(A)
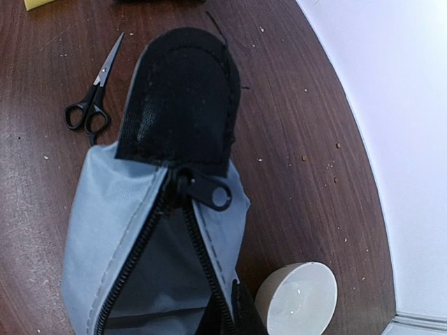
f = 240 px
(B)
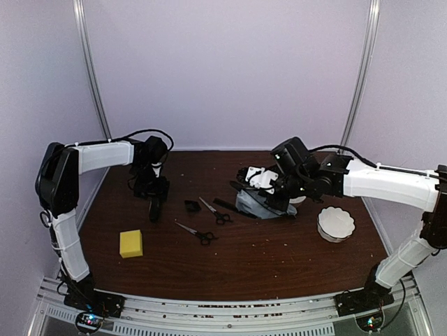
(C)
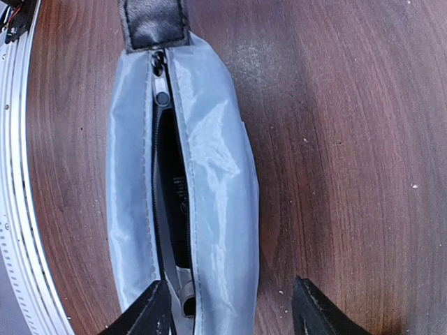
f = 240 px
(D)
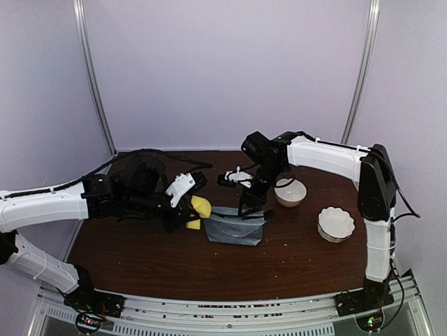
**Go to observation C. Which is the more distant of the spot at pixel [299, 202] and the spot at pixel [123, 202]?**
spot at pixel [299, 202]

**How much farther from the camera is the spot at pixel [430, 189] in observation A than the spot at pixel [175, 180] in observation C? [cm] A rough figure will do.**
26

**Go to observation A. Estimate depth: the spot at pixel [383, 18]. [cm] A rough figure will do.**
35

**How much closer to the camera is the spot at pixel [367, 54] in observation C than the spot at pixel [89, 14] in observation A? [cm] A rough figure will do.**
8

